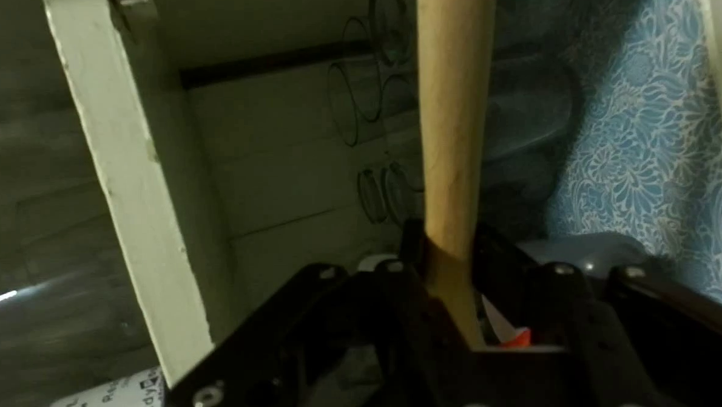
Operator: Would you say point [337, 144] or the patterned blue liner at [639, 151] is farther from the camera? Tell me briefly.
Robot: I think point [337, 144].
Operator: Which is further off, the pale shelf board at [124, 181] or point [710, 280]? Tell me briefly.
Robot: It's point [710, 280].
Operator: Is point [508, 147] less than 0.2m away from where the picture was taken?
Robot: No
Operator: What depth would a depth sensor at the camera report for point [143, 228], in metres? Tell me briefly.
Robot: Close to 0.171m.
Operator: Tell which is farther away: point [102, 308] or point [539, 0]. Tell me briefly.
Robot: Point [102, 308] lies farther out.
